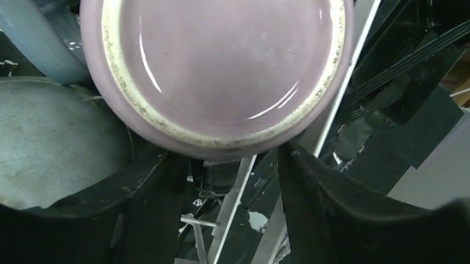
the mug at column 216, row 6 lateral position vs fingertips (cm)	left: 0.4
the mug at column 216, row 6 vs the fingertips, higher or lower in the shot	higher
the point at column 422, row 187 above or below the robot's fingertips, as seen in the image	below
